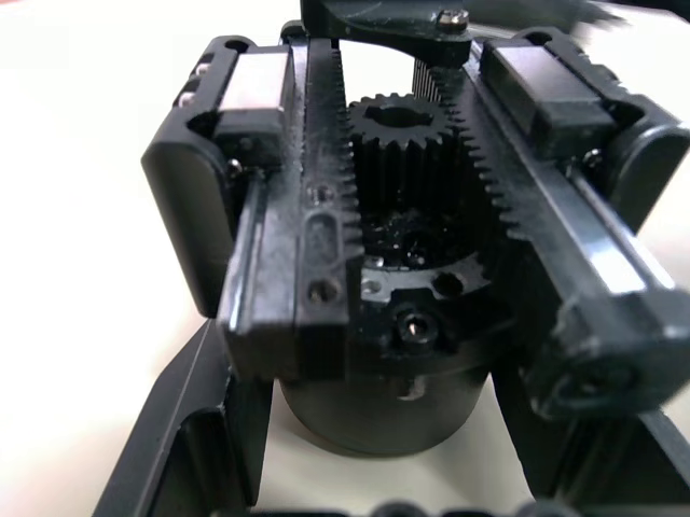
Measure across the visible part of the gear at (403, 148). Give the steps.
Real size ≈ 1.8 cm
Opposite edges: (399, 96), (408, 209)
Apparent size = sqrt((408 - 399)^2 + (209 - 96)^2) = 113 px
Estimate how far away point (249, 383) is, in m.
0.07
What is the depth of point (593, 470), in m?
0.06
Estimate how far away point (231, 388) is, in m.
0.06
